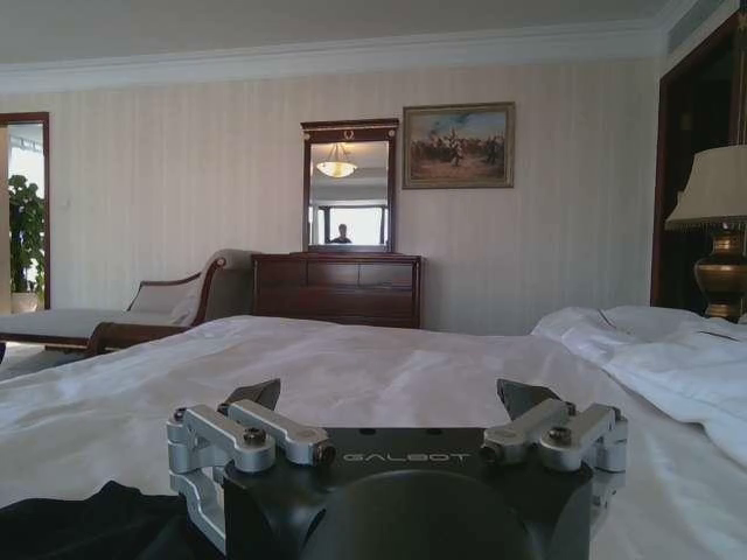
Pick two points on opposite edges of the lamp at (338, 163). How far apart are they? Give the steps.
True size ≈ 22.3 cm
Edge pixels: (328, 155), (351, 173)
Size in the image = √((351 - 328)² + (173 - 155)²) = 29 px
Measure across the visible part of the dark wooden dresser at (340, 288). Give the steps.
True size ≈ 111.5 cm
Edge pixels: (255, 285), (419, 291)
Size in the image = √((419 - 255)² + (291 - 285)²) = 164 px
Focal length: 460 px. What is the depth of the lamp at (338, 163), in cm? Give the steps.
Distance from the camera = focal length × true size / size in the image = 460 × 22.3 / 29 = 353.7 cm
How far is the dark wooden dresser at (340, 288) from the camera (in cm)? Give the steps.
Distance from the camera = focal length × true size / size in the image = 460 × 111.5 / 164 = 312.7 cm
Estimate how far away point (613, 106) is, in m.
3.100
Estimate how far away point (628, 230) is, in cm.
310.6
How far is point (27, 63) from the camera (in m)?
3.824
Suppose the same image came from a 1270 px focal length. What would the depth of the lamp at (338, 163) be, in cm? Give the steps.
Distance from the camera = focal length × true size / size in the image = 1270 × 22.3 / 29 = 976.6 cm
